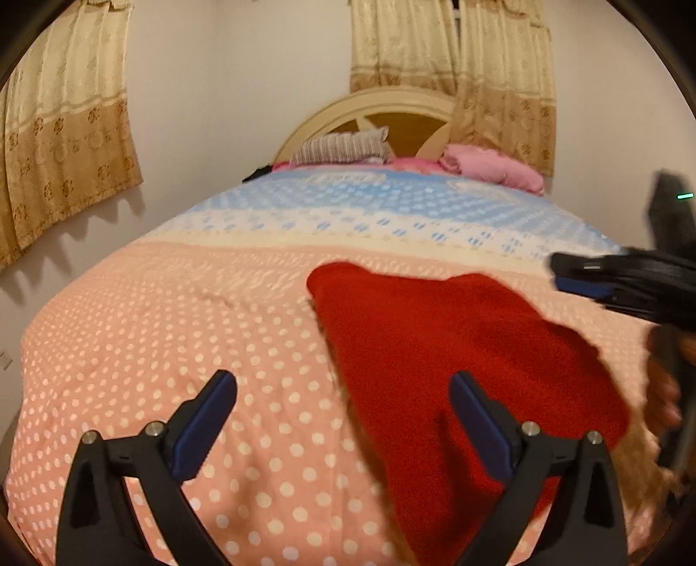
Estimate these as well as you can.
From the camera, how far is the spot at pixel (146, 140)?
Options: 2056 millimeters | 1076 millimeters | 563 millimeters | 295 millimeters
1076 millimeters
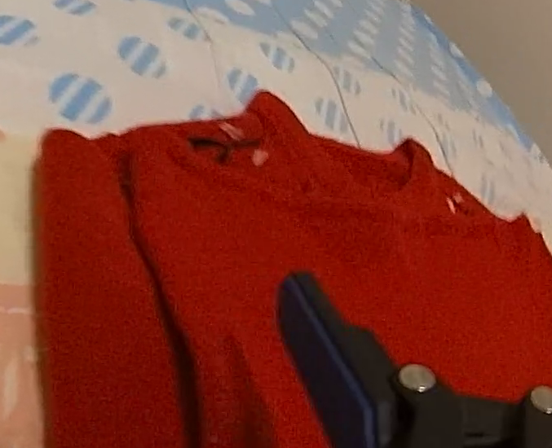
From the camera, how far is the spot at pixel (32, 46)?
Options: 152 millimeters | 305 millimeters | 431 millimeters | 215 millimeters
215 millimeters
